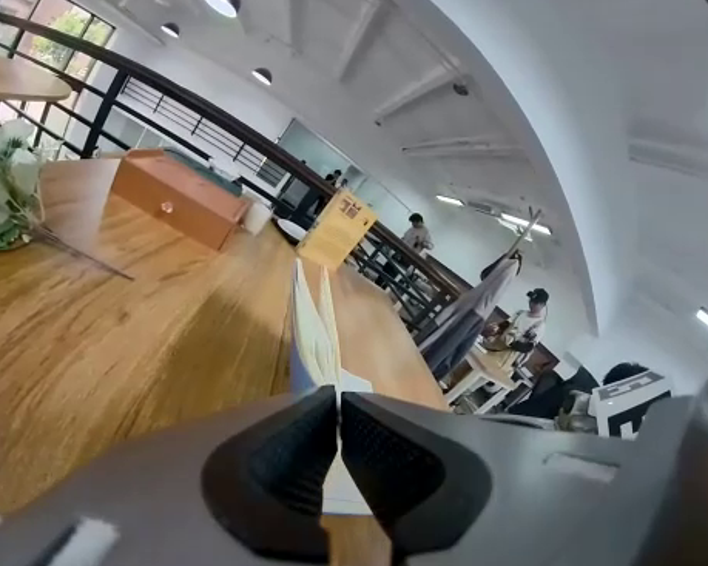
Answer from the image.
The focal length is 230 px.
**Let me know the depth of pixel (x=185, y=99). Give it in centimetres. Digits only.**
74.3

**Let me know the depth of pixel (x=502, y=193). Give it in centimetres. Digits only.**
436.9

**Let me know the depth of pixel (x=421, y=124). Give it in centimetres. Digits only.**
429.9

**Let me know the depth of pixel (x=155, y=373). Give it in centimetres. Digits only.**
15.8

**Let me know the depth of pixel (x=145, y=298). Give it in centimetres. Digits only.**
20.4

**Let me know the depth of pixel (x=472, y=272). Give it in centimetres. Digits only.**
536.4

